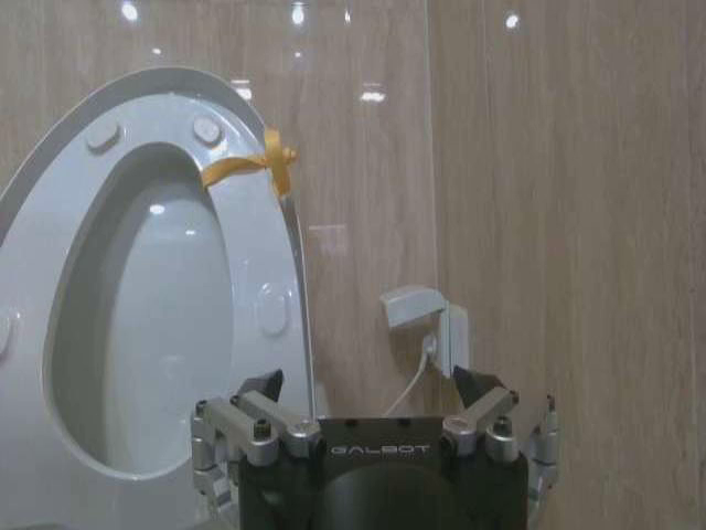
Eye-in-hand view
The raised lid seen at (66,199) has a depth from the camera of 43.0 cm.
Point (119,107) lies at roughly 46.8 cm from the camera.
The distance separating the raised lid seen at (66,199) and point (119,107) is roughly 11.1 cm.
As for point (163,108) and point (627,216), the farther away is point (163,108).
Point (445,276) is at a depth of 72.9 cm.
Between point (459,108) and point (168,146), the one more in the foreground is point (168,146).
